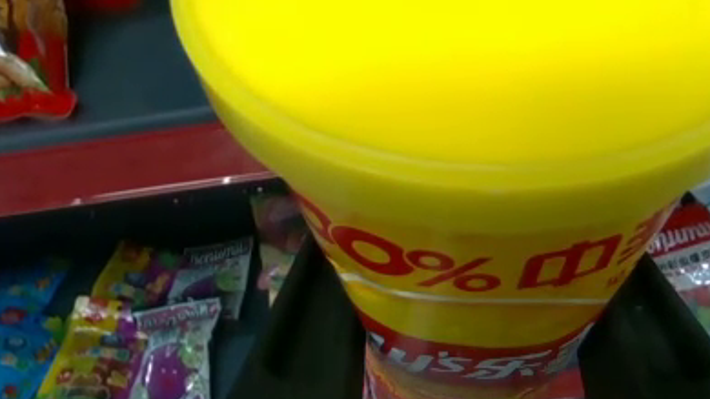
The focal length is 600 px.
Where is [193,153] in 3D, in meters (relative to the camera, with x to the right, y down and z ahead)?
(-0.097, -0.027, 0.376)

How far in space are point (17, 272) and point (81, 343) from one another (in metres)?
0.193

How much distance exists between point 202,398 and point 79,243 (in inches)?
13.97

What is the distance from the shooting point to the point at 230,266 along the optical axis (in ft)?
2.702

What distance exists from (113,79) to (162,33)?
62 millimetres

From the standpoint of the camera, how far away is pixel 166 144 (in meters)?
0.376

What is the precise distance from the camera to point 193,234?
2.907ft

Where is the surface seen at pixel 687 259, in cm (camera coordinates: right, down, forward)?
(39.2, 7.1, 65.4)

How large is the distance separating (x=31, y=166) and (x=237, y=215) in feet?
1.588

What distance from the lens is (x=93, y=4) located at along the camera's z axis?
517mm

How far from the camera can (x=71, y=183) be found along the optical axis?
0.394 meters

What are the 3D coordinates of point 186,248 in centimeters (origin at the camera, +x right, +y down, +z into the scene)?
(-23.6, 7.2, 87.3)

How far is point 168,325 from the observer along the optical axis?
75.1 cm

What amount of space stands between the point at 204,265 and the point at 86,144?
470 millimetres

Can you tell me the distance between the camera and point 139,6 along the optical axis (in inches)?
20.06

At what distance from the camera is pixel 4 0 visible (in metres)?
0.409

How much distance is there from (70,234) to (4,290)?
0.365ft

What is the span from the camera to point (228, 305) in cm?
77.5
